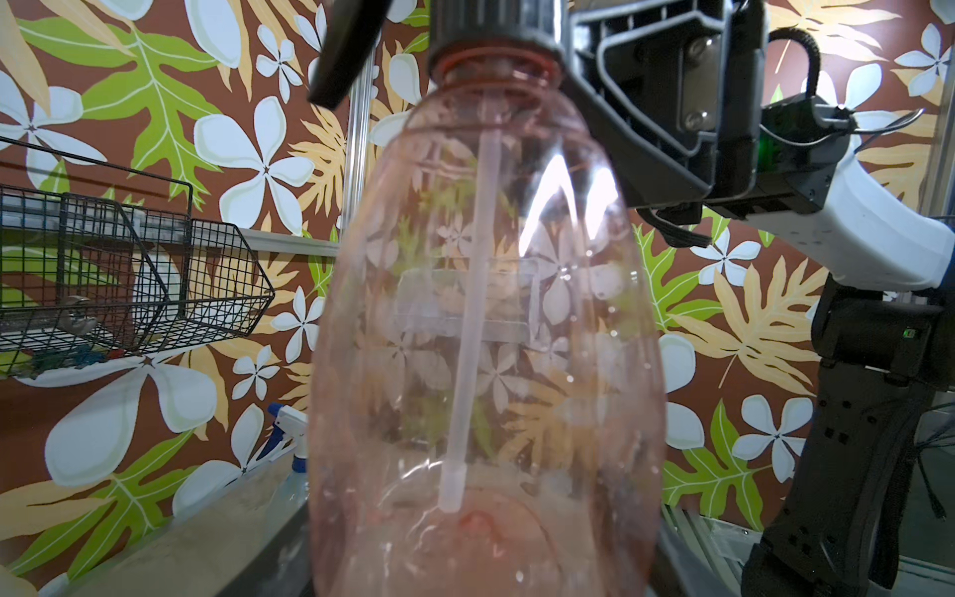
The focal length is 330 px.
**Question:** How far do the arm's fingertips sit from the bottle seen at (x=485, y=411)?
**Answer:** 0.040 metres.

